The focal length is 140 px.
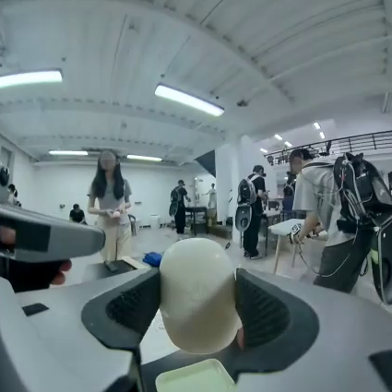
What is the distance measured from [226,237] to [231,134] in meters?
3.02

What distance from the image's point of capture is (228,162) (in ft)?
14.26

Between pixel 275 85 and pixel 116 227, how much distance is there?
3.16 meters

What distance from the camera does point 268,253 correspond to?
2.44 meters

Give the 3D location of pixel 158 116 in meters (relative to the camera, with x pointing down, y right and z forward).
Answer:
(-1.831, -0.837, 2.898)

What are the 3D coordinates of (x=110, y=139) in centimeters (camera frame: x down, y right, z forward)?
(-179.5, -270.5, 387.3)

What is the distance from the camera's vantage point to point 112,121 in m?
2.97

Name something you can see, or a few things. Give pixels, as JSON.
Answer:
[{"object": "pale green soap dish", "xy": [195, 385]}]

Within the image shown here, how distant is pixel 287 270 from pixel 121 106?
427.4 centimetres

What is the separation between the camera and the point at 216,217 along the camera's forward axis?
4783 millimetres

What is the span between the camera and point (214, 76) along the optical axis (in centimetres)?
187.6

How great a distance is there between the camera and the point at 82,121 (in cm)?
265.1

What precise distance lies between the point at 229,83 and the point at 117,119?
261.1 cm

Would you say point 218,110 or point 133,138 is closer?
point 218,110

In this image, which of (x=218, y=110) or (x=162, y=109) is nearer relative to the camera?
(x=218, y=110)

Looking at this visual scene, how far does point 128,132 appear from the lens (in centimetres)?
358.2

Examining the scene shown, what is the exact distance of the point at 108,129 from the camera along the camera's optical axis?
3.28 m

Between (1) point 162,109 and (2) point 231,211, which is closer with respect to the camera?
(1) point 162,109
